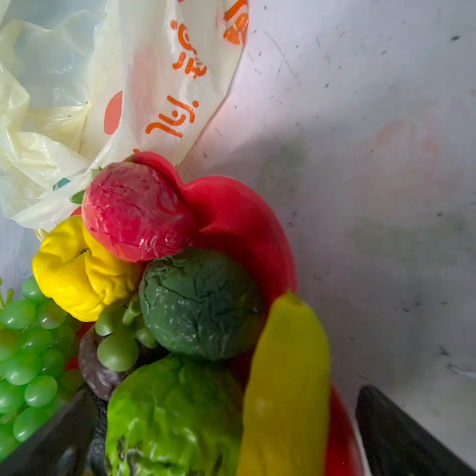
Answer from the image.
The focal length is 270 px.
In the image seen by the wrist camera, must the arm shift upward or downward to aim at the bright green bumpy fruit at (177, 412)? Answer: down
gripper has to go left to reach the bright green bumpy fruit at (177, 412)? Write 1 for yes and 0 for no. Answer: 1
